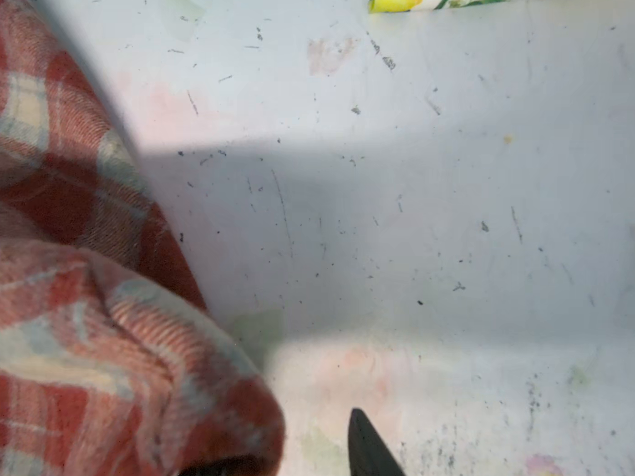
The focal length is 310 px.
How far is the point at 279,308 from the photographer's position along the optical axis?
167mm

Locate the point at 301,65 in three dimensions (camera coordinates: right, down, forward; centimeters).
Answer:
(-1.1, -9.7, 19.0)

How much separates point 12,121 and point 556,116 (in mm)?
319

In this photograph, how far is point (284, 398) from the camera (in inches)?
6.27

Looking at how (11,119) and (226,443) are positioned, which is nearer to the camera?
(226,443)

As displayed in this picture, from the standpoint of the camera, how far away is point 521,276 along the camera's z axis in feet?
0.546

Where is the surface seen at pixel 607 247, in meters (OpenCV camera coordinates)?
(0.141, 0.005, 0.168)

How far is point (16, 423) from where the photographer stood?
5.78 inches

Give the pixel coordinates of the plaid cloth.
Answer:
(30, 342)

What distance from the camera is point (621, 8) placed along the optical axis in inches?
7.35

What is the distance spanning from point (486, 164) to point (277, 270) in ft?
0.406

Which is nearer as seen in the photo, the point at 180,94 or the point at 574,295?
the point at 574,295

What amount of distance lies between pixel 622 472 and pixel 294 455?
0.150m

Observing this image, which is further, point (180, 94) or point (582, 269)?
point (180, 94)

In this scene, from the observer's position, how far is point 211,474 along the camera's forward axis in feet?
0.218

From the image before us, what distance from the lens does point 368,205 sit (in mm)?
175

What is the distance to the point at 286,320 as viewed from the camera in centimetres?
16.6

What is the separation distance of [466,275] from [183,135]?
178 mm
